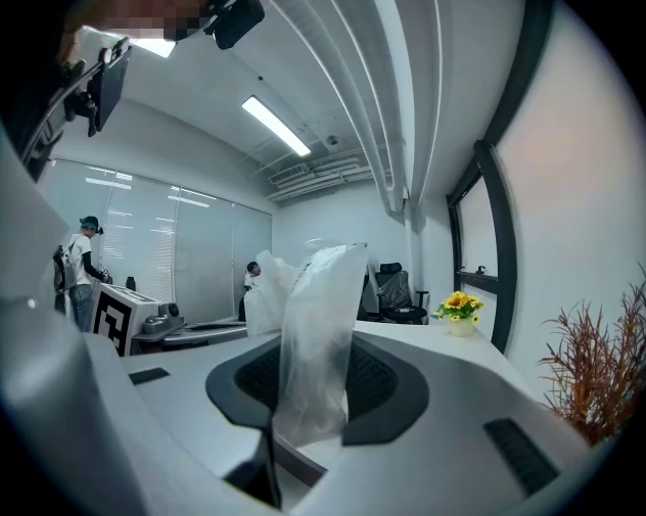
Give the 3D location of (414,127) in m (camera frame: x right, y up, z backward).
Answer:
(0.672, 0.953, -0.828)

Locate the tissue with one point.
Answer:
[317,334]

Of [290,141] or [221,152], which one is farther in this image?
[221,152]

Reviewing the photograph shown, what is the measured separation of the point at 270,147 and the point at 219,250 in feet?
7.586

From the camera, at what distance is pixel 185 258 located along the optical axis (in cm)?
205.3

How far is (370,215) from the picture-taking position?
2.982m

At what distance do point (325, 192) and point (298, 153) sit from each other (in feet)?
4.366

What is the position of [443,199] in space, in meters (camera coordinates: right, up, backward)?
(1.392, 0.669, -1.469)

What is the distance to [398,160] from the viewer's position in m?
1.216

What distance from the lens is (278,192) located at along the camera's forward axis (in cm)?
339.4

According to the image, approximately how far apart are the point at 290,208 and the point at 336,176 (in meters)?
1.528

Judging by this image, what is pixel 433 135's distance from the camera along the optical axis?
81.4cm

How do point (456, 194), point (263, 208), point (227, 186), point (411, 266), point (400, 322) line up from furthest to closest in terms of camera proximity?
point (263, 208) > point (227, 186) > point (411, 266) > point (400, 322) > point (456, 194)

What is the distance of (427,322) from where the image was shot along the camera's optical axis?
1.714m

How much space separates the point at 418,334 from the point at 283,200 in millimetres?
4114

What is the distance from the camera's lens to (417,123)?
0.782 m

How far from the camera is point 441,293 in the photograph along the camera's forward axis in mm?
1514

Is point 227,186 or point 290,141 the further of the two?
point 227,186
